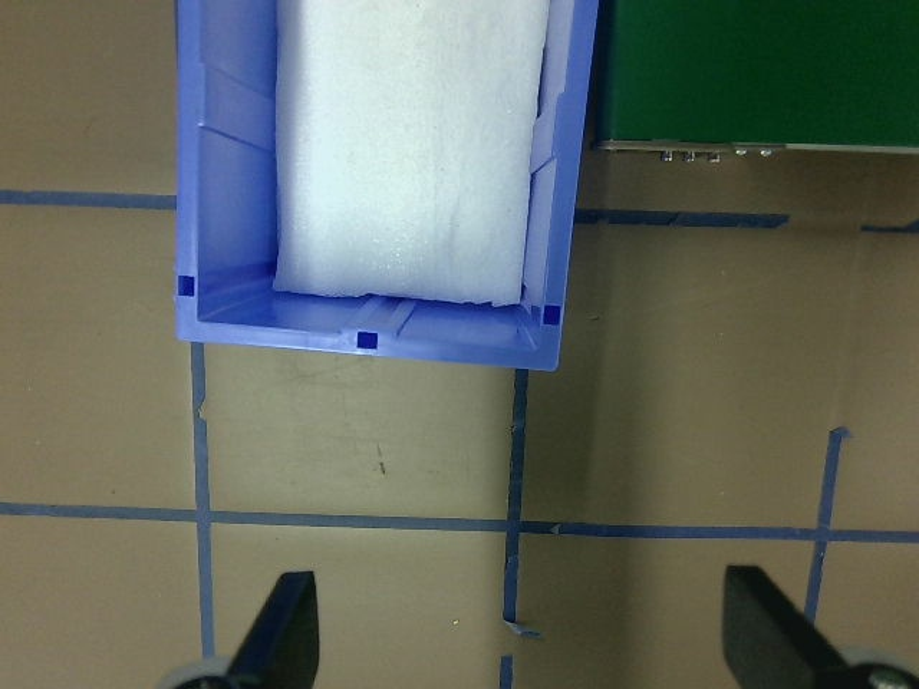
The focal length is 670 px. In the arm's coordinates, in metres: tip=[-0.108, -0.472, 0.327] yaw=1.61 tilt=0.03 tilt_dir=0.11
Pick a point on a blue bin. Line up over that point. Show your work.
Blue bin: pixel (227, 302)
Spot straight below the gripper: (482, 359)
Error right in the picture ~ -0.148 m
Error up in the picture ~ 0.055 m
Picture right, in the arm's axes = (cos(yaw), sin(yaw)) = (cos(1.61), sin(1.61)) = (-0.039, 0.999)
Picture up, in the arm's axes = (-sin(yaw), cos(yaw)) = (-0.999, -0.039)
Move = error right * picture right + error up * picture up = -0.148 * (-0.039, 0.999) + 0.055 * (-0.999, -0.039) = (-0.049, -0.150) m
Goal = tip + move = (-0.108, -0.472) + (-0.049, -0.150) = (-0.157, -0.622) m
Length of the move = sqrt((-0.049)**2 + (-0.150)**2) = 0.158 m
Lined up to begin with (within 0.02 m)? 0.158 >= 0.02, so no
